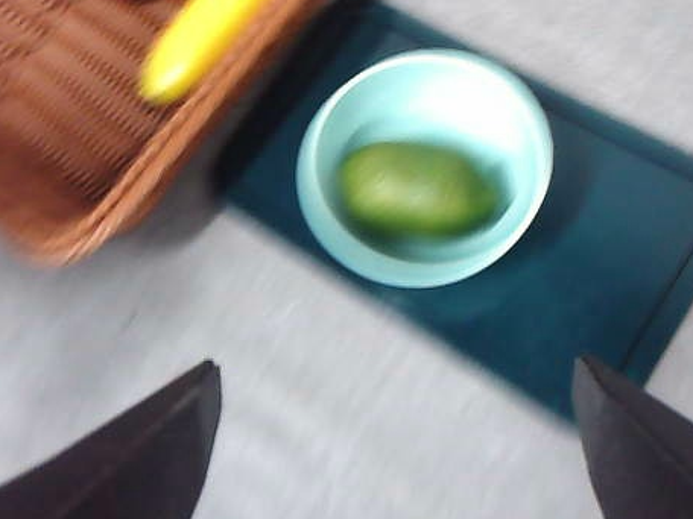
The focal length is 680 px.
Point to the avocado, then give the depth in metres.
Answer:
(417, 190), 0.329 metres

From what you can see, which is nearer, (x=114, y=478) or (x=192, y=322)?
(x=114, y=478)

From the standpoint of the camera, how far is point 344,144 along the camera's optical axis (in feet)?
1.170

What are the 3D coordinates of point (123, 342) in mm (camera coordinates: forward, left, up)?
(405, 126, -47)

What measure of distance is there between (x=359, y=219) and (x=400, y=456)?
0.123m

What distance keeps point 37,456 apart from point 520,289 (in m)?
0.281

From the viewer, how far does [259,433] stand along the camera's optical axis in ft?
1.235

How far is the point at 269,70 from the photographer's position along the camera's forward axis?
0.421m

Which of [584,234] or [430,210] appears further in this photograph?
[584,234]

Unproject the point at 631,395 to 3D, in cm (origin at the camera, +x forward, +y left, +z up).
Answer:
(10.3, -4.3, -2.1)

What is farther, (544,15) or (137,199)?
(544,15)

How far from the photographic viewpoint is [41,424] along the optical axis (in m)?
0.405

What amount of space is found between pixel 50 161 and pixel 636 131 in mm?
344

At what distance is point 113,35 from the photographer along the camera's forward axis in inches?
17.31

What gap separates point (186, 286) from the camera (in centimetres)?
40.5

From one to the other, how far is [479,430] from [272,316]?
128 millimetres

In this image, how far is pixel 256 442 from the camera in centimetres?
37.6

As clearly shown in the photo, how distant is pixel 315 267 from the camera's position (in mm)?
390
